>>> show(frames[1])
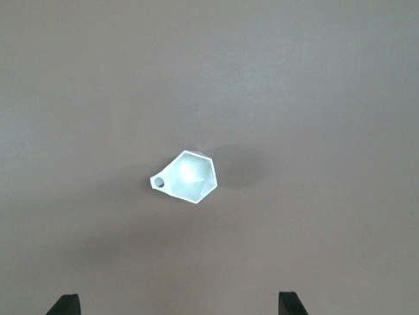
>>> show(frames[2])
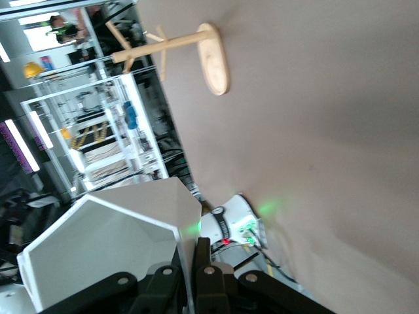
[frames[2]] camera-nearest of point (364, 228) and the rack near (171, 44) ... Point (364, 228).
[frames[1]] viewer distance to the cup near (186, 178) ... 61.8 cm.
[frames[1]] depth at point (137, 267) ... 65.8 cm.
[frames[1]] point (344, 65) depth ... 59.3 cm.
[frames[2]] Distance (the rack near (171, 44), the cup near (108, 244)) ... 67.3 cm.
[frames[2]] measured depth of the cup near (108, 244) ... 18.8 cm.
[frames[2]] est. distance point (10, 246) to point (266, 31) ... 57.1 cm.
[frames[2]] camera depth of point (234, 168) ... 101.6 cm.
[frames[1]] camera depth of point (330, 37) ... 58.8 cm.
